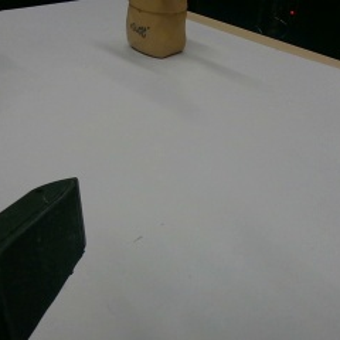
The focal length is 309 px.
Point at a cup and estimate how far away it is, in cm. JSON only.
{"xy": [158, 27], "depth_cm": 39.1}
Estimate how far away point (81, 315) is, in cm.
15.8
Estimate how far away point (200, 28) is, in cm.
52.5
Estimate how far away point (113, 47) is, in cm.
43.5
